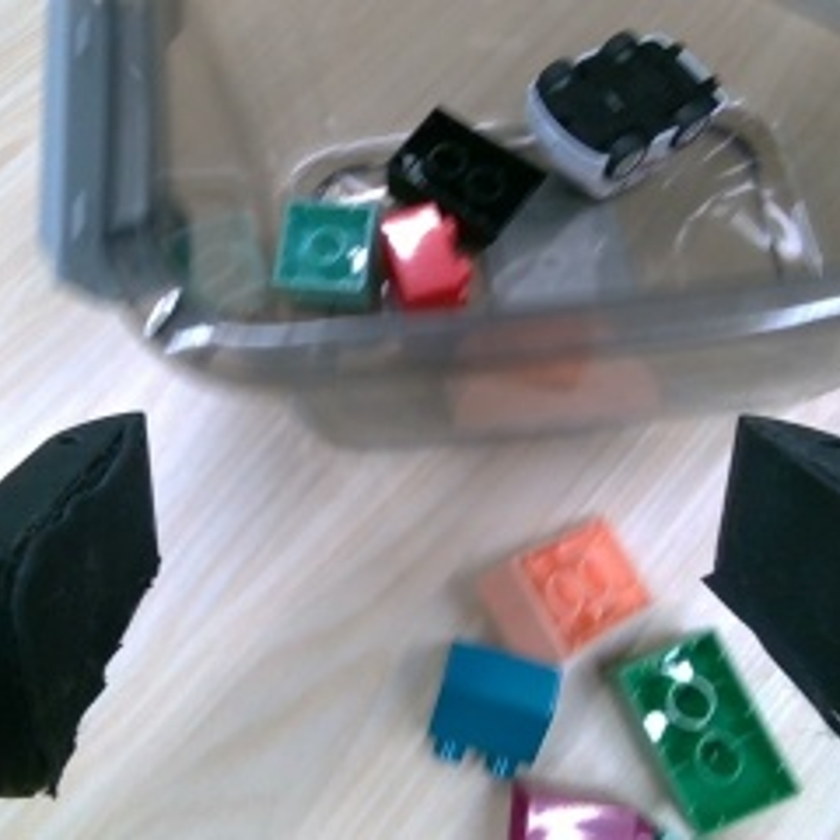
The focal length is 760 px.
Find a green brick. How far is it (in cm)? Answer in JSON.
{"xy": [684, 691], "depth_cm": 22.0}
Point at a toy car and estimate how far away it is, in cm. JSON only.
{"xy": [621, 106], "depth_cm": 24.7}
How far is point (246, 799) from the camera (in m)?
0.23
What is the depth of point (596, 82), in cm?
25.1
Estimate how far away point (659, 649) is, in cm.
24.1
